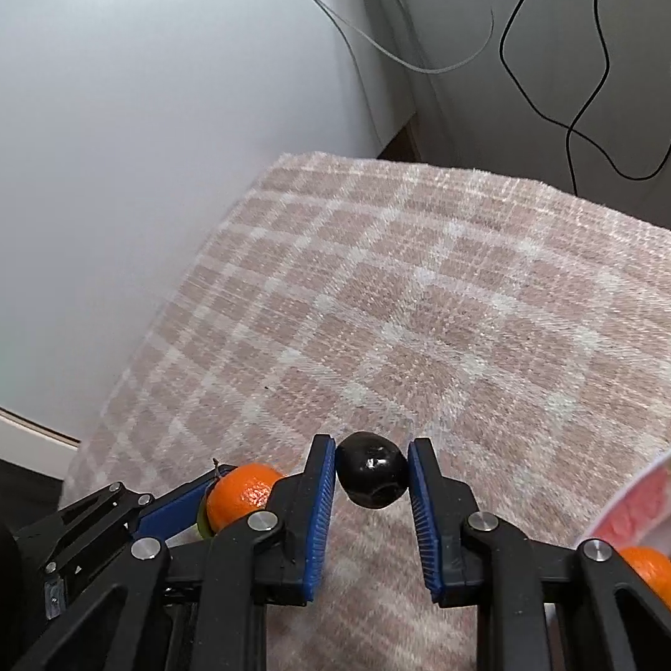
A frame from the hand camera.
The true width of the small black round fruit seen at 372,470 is 0.021m.
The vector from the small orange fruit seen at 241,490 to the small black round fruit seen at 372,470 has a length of 0.059m.
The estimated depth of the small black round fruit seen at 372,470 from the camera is 0.114m.
